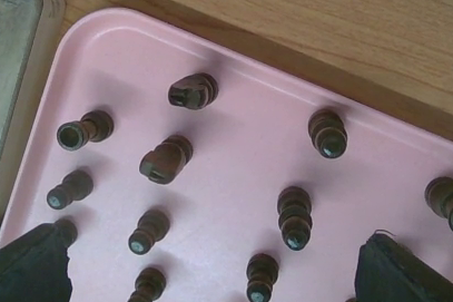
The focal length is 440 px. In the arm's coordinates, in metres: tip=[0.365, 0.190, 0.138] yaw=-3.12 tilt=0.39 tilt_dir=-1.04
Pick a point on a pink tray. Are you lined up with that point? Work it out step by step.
Pink tray: pixel (119, 58)
Spot straight below the gripper: (265, 141)
Gap right in the picture ≈ -0.076 m
Gap up in the picture ≈ 0.040 m
Picture right, in the arm's axes = (cos(yaw), sin(yaw)) = (cos(-3.12), sin(-3.12)) = (-1.000, -0.022)
Picture up, in the arm's axes = (-sin(yaw), cos(yaw)) = (0.022, -1.000)
Move = gap right * picture right + gap up * picture up = -0.076 * (-1.000, -0.022) + 0.040 * (0.022, -1.000) = (0.077, -0.038) m
Target = tip + move = (0.365, 0.190) + (0.077, -0.038) = (0.442, 0.152) m
Length of the move = sqrt(0.077^2 + (-0.038)^2) = 0.086 m
Lined up (within 0.02 m)? 0.086 >= 0.02, so no
